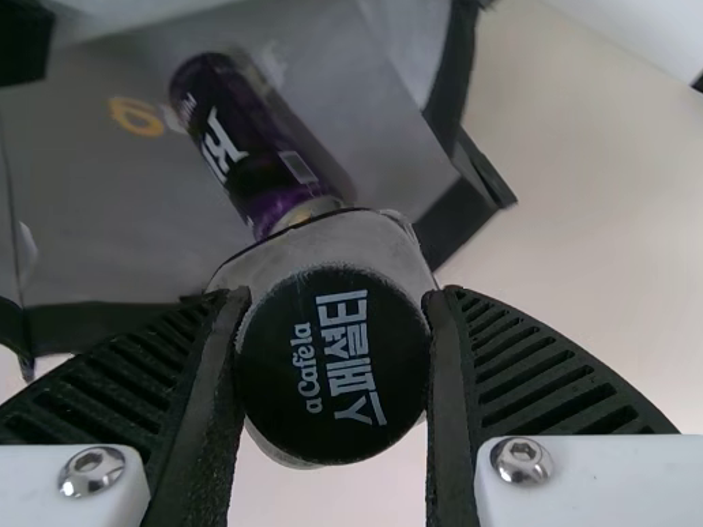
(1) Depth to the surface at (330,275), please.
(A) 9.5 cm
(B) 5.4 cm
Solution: A
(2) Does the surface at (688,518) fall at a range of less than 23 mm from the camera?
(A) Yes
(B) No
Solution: B
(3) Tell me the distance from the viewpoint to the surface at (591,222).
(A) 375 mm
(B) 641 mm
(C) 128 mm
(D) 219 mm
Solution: A
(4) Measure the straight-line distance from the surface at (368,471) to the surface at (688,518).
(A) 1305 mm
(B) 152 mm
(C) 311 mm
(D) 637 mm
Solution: C
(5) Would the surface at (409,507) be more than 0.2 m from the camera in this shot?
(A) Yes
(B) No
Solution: A
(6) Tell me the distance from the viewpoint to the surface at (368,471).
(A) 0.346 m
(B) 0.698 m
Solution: A
